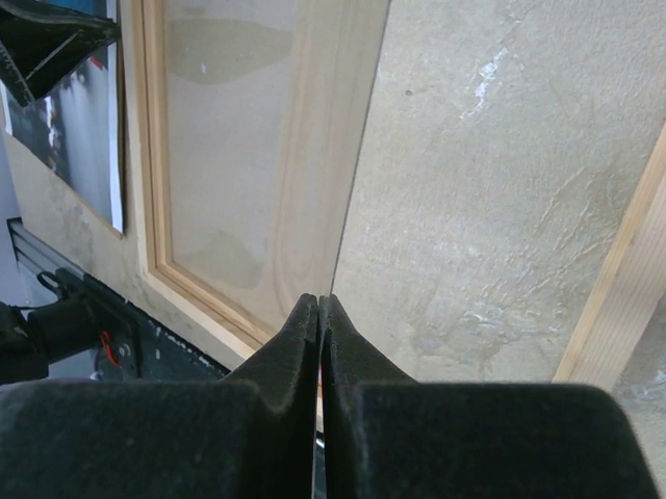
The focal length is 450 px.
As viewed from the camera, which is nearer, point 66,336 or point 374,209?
point 374,209

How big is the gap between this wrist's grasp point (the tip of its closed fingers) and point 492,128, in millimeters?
101

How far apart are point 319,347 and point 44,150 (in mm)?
528

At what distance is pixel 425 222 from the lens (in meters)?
0.214

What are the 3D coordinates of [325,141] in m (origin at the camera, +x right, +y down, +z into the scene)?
(-0.004, -0.057, 0.241)

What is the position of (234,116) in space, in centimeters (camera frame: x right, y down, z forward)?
(-6.2, -8.3, 28.3)

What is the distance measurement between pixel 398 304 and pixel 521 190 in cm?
8.7

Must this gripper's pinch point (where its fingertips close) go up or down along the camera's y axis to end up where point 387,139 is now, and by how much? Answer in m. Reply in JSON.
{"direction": "up", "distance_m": 0.070}

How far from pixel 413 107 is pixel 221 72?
138 millimetres

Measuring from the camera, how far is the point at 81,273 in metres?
0.535

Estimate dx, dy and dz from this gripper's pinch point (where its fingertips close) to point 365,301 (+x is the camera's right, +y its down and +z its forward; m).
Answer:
(0.023, 0.011, 0.102)

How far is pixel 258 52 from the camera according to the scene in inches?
10.03

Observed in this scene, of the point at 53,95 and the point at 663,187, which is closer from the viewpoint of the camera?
the point at 663,187

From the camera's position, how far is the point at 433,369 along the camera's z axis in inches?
9.18

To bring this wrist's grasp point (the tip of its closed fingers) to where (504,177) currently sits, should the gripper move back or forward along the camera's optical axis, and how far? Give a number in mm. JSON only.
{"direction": "forward", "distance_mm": 35}

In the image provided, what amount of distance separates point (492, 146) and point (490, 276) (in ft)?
0.183

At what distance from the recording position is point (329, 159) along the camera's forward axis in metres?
0.242

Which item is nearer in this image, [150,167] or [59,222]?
[150,167]

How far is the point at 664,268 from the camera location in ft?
0.514

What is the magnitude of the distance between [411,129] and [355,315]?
0.357ft

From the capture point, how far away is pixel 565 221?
6.85 inches

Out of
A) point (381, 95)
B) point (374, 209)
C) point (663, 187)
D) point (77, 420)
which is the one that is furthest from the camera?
point (374, 209)

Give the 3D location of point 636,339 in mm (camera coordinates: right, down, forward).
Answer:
(113, 33, 168)

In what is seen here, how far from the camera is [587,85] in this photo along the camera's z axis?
15.8 cm

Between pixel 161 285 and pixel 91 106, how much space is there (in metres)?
0.176

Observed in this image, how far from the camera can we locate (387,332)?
0.810ft

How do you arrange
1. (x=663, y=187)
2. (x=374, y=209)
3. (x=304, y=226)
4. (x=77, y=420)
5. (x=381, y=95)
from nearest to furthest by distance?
(x=77, y=420) → (x=663, y=187) → (x=381, y=95) → (x=374, y=209) → (x=304, y=226)
